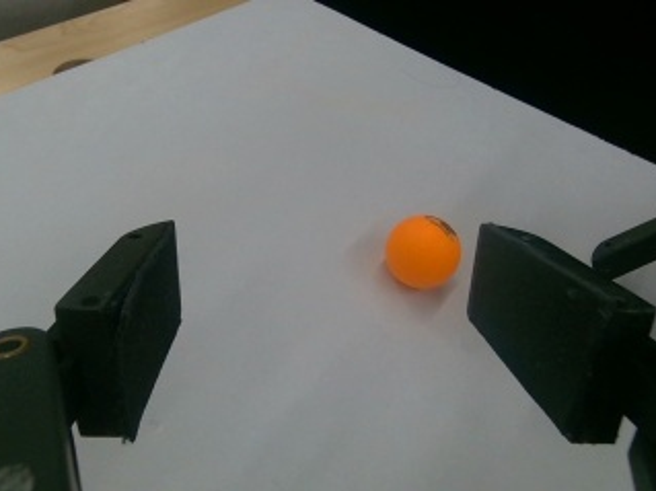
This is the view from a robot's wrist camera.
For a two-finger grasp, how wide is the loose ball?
39 mm
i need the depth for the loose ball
229 mm
